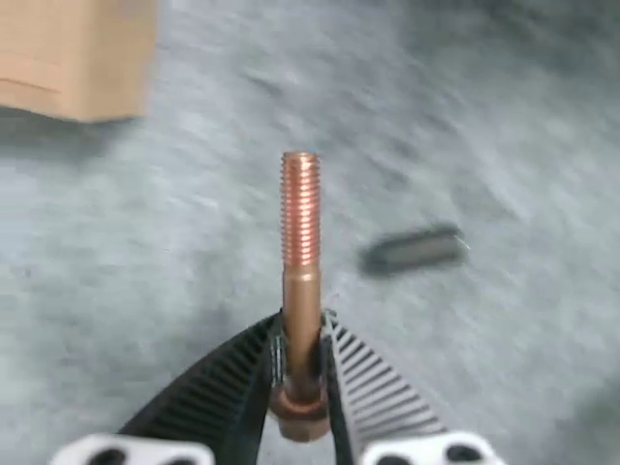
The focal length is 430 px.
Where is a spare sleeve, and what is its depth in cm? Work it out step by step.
Location: (412, 249)
Edge pixels: (360, 261), (462, 239)
Span in pixels = √((462 - 360)² + (261 - 239)²) = 104 px
True span ≈ 4.7 cm
Distance from the camera = focal length · true span / span in pixels = 430 · 4.7 / 104 = 19.4 cm
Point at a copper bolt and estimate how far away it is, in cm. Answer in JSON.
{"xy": [301, 242], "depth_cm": 10.4}
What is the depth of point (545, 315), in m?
0.214
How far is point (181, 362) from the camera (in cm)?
23.4
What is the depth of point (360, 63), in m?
0.171
